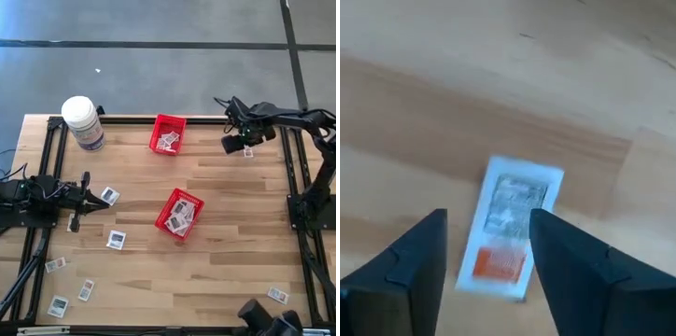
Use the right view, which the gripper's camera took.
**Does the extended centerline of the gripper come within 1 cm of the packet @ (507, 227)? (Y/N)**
N

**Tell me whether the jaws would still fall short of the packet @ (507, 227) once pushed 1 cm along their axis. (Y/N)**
Y

